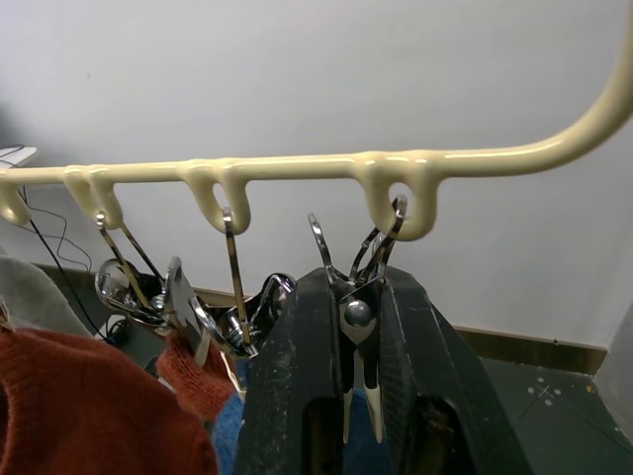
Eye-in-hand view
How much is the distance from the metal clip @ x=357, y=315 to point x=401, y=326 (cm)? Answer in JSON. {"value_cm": 1.6}
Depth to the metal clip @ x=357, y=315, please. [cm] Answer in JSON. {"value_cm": 8.6}
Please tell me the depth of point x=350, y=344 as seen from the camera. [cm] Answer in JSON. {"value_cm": 8.7}
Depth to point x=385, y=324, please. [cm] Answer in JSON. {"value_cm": 8.0}
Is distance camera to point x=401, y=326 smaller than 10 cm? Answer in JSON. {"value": true}
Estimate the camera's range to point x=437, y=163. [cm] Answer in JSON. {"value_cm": 8.2}
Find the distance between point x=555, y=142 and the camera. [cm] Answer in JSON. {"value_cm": 8.7}
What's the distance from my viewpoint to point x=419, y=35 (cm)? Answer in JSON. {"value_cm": 67.0}
